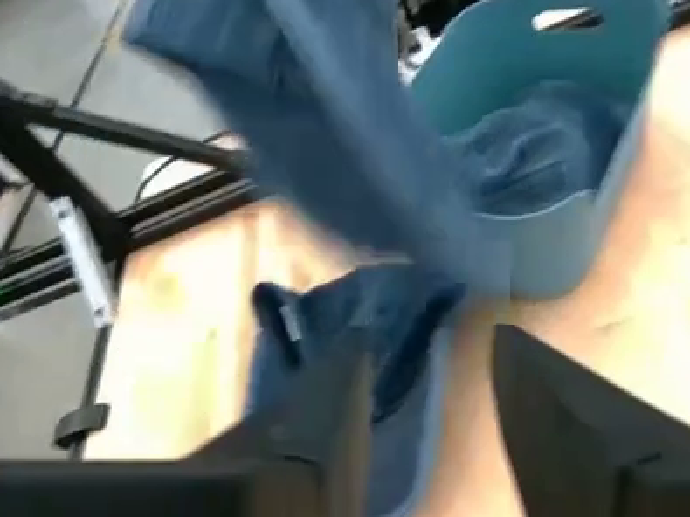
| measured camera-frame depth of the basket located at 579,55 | 52.3 cm |
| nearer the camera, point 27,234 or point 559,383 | point 559,383 |
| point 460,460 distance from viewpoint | 39.0 cm |
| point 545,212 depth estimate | 34.9 cm |
